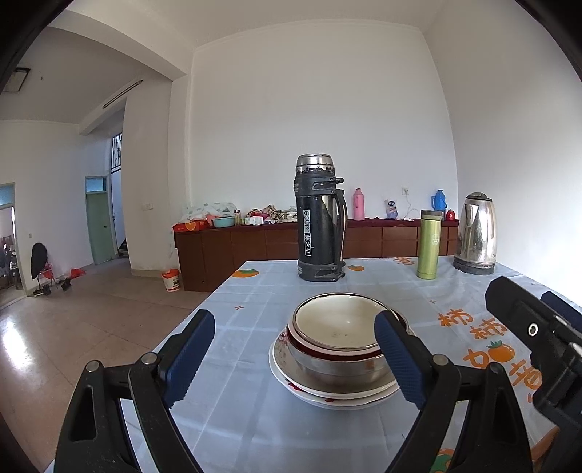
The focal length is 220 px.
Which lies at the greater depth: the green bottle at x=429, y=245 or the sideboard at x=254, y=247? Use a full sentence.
Comparing the sideboard at x=254, y=247 and the green bottle at x=429, y=245, the more distant object is the sideboard.
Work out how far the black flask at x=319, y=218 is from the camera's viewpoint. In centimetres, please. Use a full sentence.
The black flask at x=319, y=218 lies at roughly 55 cm from the camera.
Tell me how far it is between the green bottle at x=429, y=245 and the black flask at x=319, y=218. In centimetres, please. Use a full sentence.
The straight-line distance between the green bottle at x=429, y=245 and the black flask at x=319, y=218 is 30 cm.
